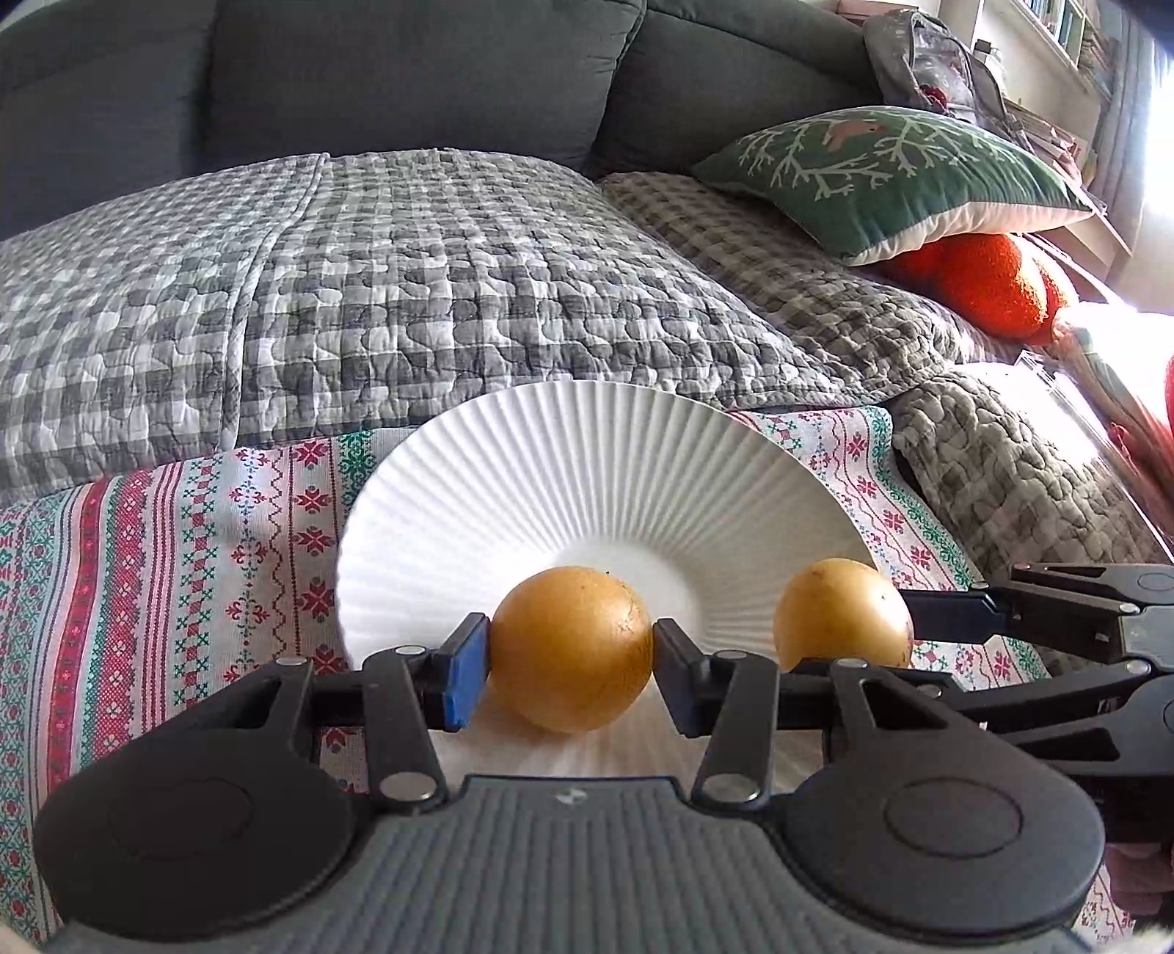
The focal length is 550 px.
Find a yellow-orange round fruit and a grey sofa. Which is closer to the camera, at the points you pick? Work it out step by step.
Yellow-orange round fruit: pixel (573, 646), depth ~ 14.0 cm
Grey sofa: pixel (441, 81), depth ~ 52.3 cm
Compare the depths: 14.0 < 52.3
Closer to the camera: yellow-orange round fruit
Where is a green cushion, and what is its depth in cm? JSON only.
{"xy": [896, 177], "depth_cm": 35.7}
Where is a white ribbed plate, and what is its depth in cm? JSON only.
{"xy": [588, 470], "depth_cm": 25.1}
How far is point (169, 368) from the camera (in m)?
0.22
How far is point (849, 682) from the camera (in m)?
0.09
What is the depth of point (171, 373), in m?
0.22
